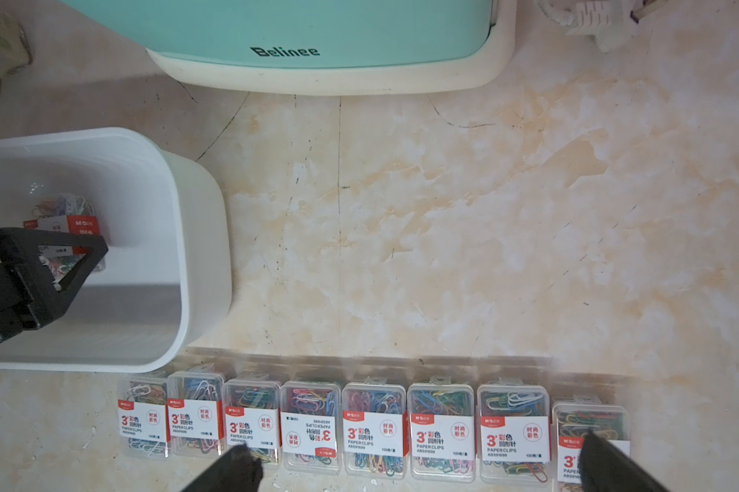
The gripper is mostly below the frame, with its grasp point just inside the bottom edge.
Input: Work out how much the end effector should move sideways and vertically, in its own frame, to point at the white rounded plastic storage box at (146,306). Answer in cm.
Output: Left 25.8 cm, down 8.2 cm
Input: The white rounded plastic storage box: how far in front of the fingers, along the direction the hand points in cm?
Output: 20.4 cm
